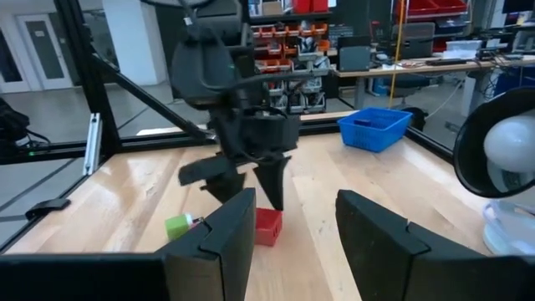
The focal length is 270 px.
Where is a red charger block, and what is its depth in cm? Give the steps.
Position in the image: (268, 228)
Endpoints: (267, 245), (269, 209)
Span in pixels = sqrt((269 - 267)^2 + (245 - 209)^2) = 36 px
Actual span: about 4.7 cm
Distance = focal length * actual span / span in pixels = 270 * 4.7 / 36 = 35.2 cm
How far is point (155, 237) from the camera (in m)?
0.376
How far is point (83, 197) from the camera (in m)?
0.490
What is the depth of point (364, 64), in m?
2.134
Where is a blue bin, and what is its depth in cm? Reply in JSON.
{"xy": [372, 136], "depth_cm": 56.4}
